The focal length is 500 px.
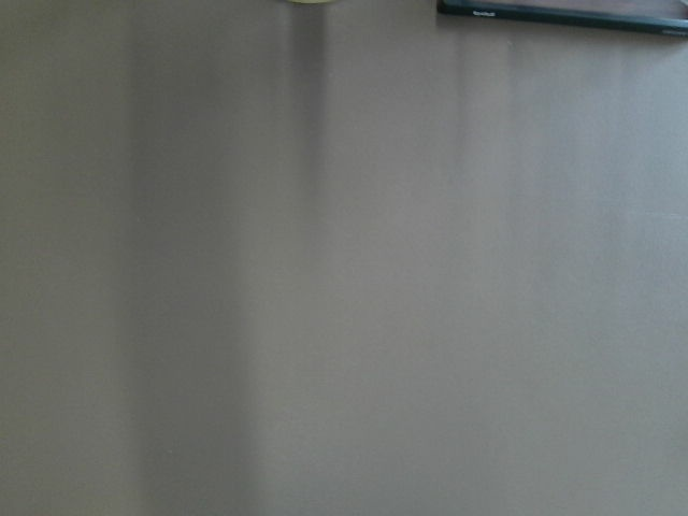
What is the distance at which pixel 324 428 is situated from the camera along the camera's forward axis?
378 mm

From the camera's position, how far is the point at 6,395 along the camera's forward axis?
365mm

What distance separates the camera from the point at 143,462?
1.227 feet

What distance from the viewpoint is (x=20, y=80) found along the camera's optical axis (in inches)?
13.69

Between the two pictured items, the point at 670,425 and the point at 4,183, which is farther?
the point at 670,425

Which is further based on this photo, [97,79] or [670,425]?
[670,425]

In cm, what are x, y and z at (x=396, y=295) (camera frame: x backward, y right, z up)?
(-37.2, 3.8, -2.9)

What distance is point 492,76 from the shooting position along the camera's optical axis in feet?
1.186

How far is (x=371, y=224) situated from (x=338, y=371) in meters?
0.114

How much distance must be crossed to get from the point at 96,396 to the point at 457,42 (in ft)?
1.215

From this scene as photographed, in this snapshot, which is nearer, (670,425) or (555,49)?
(555,49)

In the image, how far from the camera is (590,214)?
373 millimetres

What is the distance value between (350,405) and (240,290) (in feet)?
0.396

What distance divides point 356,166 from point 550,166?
14.5 centimetres

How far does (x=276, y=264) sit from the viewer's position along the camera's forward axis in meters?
0.366

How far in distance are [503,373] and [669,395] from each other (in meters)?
0.134

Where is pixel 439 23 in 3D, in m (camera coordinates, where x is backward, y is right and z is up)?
(-0.356, 0.067, 0.167)

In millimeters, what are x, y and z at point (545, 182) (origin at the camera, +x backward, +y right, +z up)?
(-370, 149, 55)

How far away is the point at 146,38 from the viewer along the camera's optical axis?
0.348m

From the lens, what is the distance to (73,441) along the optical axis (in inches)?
14.58

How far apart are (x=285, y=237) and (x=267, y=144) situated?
68 millimetres
